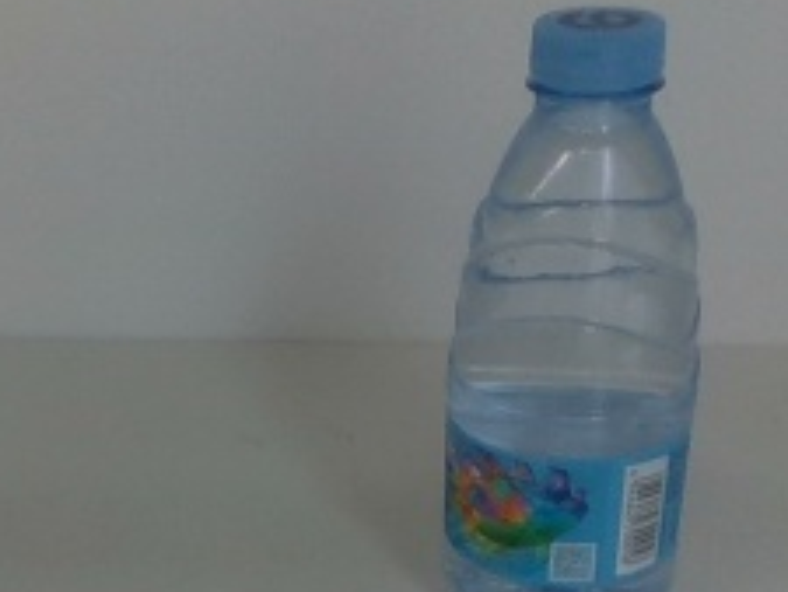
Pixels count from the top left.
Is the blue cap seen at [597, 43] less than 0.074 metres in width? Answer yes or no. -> yes
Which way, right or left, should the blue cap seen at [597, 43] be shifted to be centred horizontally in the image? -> left
